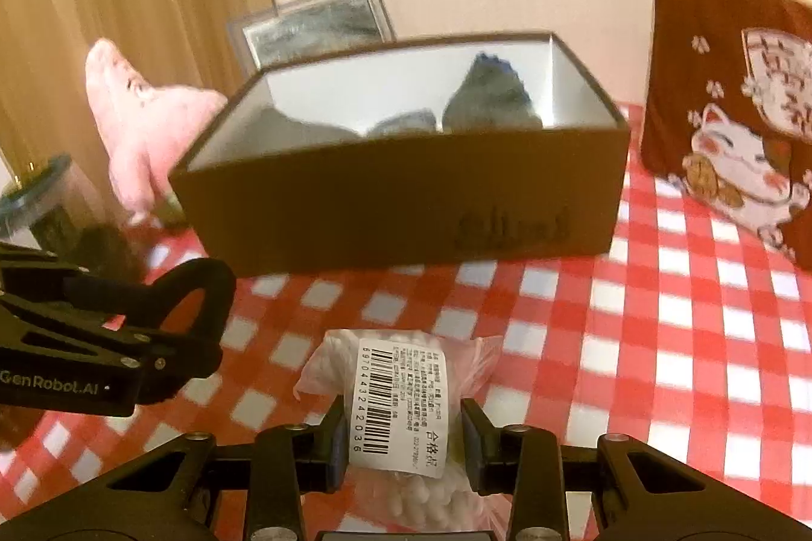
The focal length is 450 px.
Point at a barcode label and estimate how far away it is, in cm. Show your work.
Pixel: (398, 415)
Edge pixels: (352, 403), (448, 413)
Size in pixels = √((448 - 352)² + (413 - 403)²) = 97 px
Actual size ≈ 2.7 cm
Depth = focal length · actual size / size in pixels = 450 · 2.7 / 97 = 12.5 cm
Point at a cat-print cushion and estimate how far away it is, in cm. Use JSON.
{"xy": [767, 110], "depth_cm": 25.5}
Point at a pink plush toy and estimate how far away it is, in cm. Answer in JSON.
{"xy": [146, 126], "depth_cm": 38.4}
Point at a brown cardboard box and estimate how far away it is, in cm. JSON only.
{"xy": [271, 199], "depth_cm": 32.1}
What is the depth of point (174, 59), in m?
0.495
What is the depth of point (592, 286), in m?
0.326
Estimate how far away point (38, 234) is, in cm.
30.1
